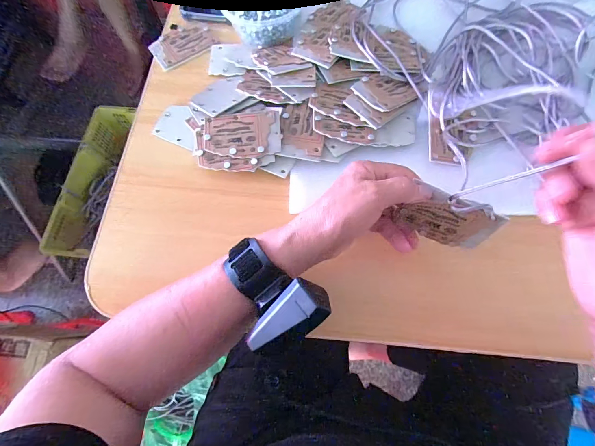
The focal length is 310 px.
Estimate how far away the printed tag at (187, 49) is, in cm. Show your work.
Edges: (154, 59), (210, 28)
True size: about 8.7 cm
Size in the image = sqrt((210 - 154)^2 + (59 - 28)^2) = 64 px
Distance from the camera = focal length * true size / size in the image = 310 * 8.7 / 64 = 42.1 cm
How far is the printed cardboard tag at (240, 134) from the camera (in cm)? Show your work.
Edges: (202, 144), (280, 138)
True size: about 8.7 cm
Size in the image = sqrt((280 - 202)^2 + (144 - 138)^2) = 78 px
Distance from the camera = focal length * true size / size in the image = 310 * 8.7 / 78 = 34.6 cm
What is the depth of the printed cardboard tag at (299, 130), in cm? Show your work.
Edges: (305, 102), (305, 155)
True size: about 6.0 cm
Size in the image = 155 - 102 = 53 px
Distance from the camera = focal length * true size / size in the image = 310 * 6.0 / 53 = 35.1 cm
